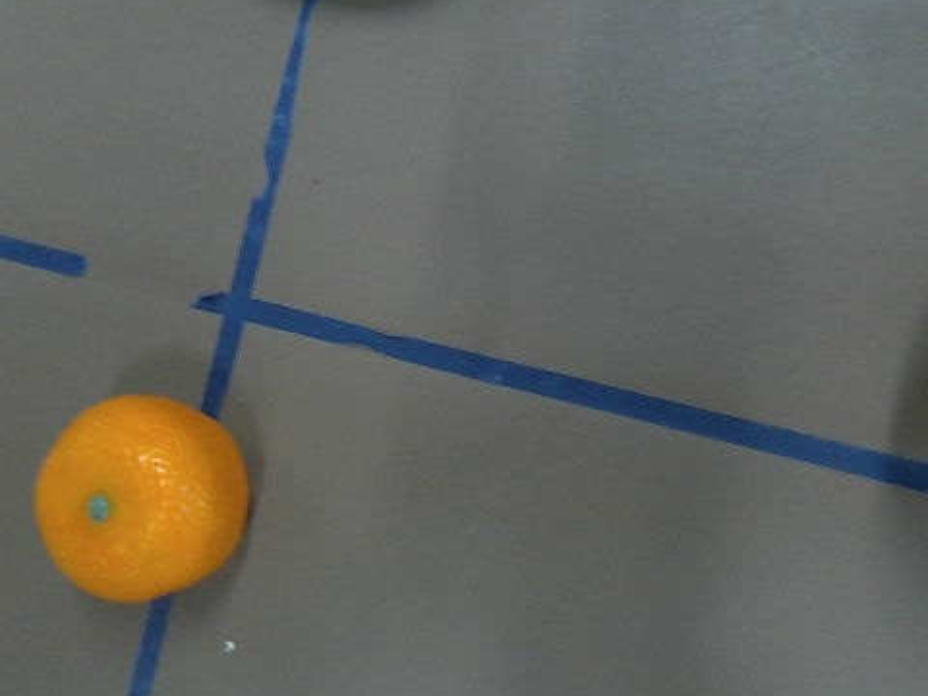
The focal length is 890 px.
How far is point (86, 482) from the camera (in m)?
0.316
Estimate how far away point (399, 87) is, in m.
0.359
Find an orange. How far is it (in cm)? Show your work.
Location: (142, 482)
Opposite edges: (111, 398), (171, 590)
Size in pixels = √((171 − 111)² + (590 − 398)²) = 201 px
Physical size ≈ 7.3 cm
Distance from the camera = focal length × physical size ÷ size in pixels = 890 × 7.3 ÷ 201 = 32.3 cm
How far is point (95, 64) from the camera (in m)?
0.386
